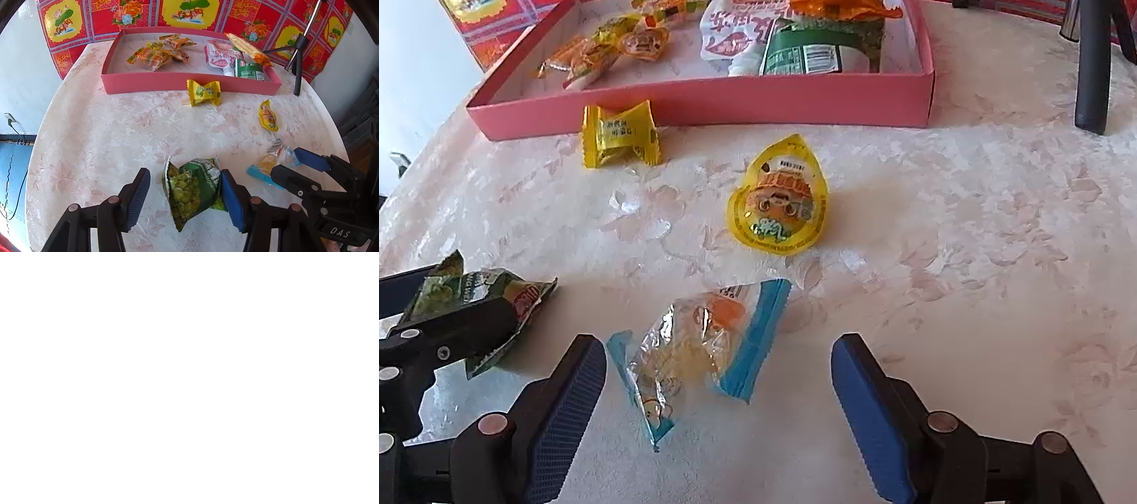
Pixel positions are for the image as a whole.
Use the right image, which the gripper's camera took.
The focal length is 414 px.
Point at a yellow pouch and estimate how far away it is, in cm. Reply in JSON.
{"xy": [781, 202], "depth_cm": 14.7}
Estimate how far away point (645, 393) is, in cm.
11.4
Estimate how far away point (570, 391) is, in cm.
8.8
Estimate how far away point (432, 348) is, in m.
0.105
